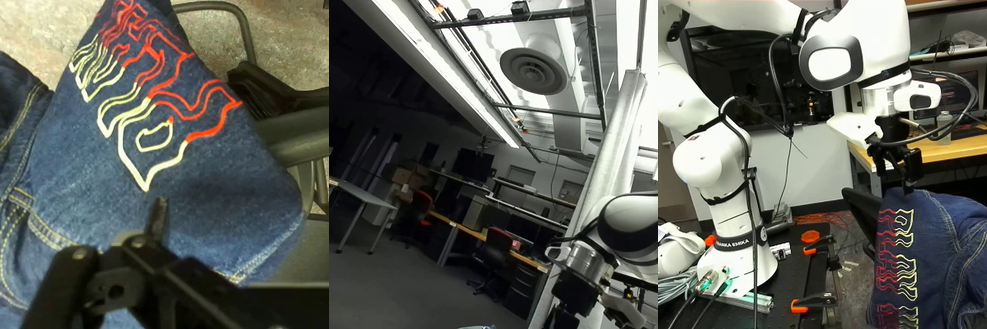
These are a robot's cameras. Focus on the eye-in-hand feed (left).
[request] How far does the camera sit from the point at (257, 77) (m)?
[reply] 0.650
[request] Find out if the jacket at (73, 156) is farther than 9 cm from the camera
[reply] Yes.
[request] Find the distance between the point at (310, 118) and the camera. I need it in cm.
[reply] 23.1
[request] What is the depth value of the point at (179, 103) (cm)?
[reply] 20.3
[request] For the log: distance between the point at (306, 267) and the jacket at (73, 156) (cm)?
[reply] 172.2
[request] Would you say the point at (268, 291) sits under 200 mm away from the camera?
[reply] Yes.
